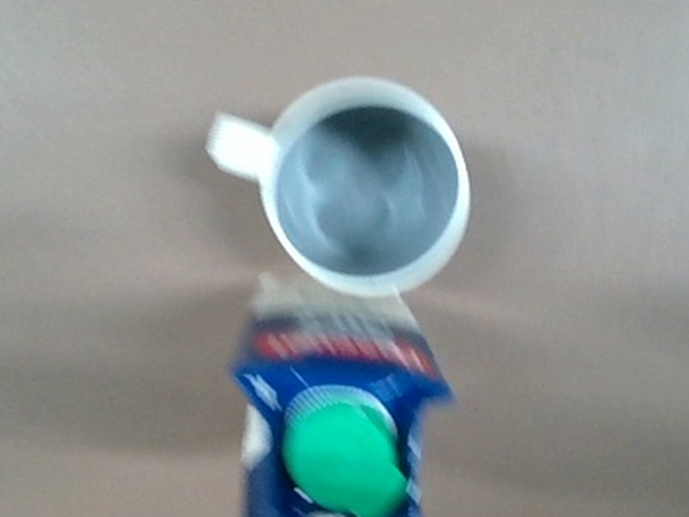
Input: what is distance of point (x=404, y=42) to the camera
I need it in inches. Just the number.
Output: 15
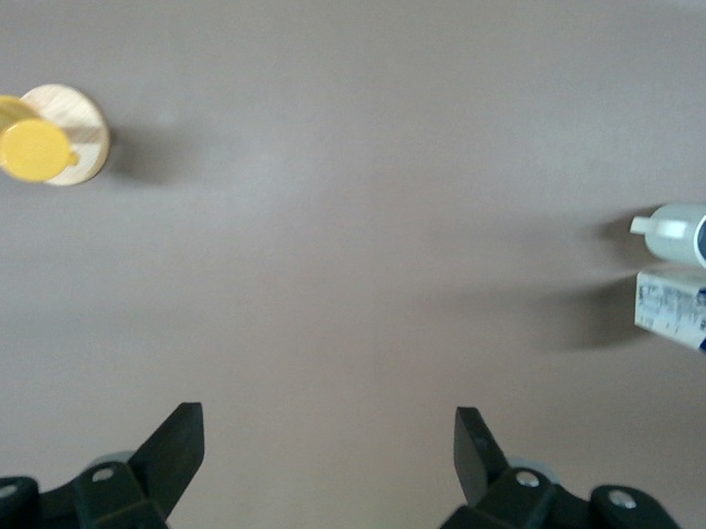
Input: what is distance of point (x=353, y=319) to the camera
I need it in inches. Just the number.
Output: 23
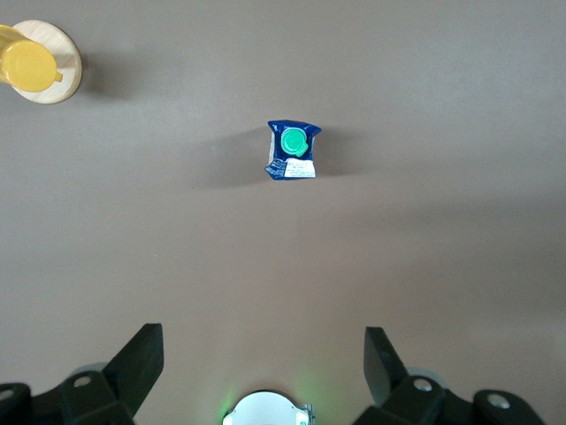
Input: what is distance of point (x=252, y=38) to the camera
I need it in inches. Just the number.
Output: 23
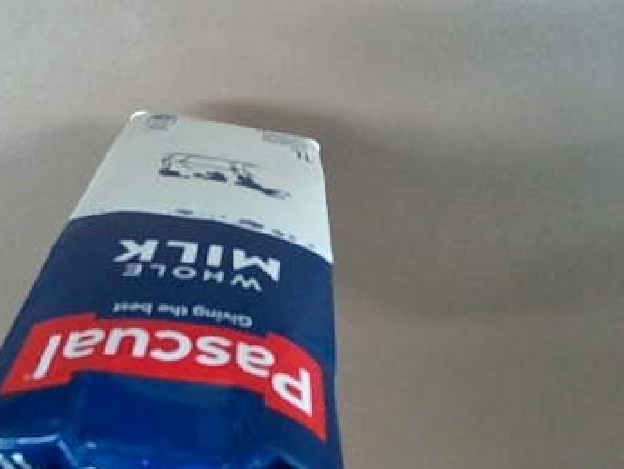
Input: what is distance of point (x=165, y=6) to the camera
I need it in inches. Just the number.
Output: 12
